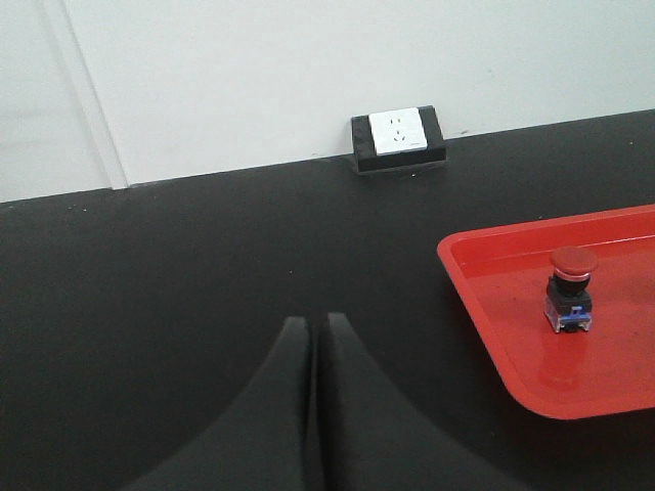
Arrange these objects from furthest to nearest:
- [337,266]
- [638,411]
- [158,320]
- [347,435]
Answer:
[337,266] → [158,320] → [638,411] → [347,435]

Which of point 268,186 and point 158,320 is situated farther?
point 268,186

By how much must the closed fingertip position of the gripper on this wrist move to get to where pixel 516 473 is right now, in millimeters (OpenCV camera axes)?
(142, 148, 243)

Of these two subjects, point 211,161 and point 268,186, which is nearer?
point 268,186

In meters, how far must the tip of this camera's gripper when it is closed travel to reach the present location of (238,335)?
0.426

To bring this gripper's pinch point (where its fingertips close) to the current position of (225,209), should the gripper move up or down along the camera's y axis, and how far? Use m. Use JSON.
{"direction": "up", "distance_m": 0.052}

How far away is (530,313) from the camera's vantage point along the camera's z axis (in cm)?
49.4

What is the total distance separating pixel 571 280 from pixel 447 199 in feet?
0.973

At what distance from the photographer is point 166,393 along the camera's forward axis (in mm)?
473

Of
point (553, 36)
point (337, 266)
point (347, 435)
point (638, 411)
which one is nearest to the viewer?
point (347, 435)

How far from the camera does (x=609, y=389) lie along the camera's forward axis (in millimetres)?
407

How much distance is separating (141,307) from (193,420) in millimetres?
198

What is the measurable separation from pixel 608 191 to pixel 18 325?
763mm

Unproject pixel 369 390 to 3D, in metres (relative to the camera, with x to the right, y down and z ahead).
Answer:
(0.009, 0.027, 0.083)

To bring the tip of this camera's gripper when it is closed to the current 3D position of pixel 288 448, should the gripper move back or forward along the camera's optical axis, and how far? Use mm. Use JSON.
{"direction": "back", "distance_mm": 55}

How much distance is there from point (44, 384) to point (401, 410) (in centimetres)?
53.0

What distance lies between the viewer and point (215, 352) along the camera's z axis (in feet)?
1.679

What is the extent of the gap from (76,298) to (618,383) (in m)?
0.585

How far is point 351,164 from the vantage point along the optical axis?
34.39 inches

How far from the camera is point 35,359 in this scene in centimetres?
53.9

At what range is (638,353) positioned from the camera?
43.4 cm

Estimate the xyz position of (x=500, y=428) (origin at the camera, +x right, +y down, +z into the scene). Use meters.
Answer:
(0.142, 0.159, 0.395)

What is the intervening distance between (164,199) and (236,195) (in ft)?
0.416

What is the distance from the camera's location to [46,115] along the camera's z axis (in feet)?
2.810

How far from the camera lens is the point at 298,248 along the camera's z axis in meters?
0.662

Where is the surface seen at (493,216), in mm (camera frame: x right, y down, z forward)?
(232, -9, 664)
